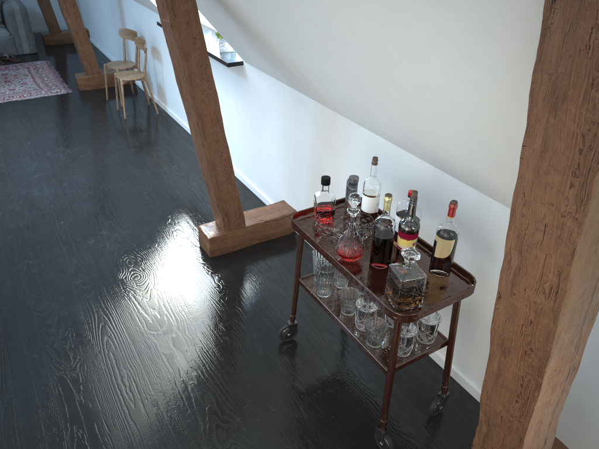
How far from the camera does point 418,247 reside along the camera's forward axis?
2121 mm

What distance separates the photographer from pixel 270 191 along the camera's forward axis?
3.67m

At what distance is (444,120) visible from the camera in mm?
1660

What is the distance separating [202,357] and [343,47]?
1586 millimetres

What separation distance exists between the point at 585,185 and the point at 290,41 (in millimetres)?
1621

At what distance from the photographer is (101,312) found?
278cm

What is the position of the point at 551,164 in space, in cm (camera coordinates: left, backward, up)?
(-44, -90, 10)

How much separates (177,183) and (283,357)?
6.41 ft

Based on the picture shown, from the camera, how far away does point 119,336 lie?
104 inches

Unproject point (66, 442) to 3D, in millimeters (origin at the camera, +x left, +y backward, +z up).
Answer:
(954, -2130, -890)

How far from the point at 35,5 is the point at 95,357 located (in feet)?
23.8

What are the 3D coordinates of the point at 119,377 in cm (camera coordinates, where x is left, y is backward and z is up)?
(84, -242, -71)

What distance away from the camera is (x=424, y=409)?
2.31m

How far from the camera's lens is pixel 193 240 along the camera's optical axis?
3.37m

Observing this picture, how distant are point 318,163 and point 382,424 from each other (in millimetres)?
1500

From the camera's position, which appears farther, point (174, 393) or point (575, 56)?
point (174, 393)

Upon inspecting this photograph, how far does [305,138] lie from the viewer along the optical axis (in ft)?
10.0

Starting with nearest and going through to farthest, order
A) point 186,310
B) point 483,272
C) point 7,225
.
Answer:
point 483,272
point 186,310
point 7,225

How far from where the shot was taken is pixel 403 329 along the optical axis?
6.72 ft

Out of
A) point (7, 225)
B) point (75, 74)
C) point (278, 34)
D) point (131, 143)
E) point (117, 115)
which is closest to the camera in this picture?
point (278, 34)

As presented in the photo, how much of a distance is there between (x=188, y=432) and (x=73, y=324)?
0.94m

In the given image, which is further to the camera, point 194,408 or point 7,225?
point 7,225
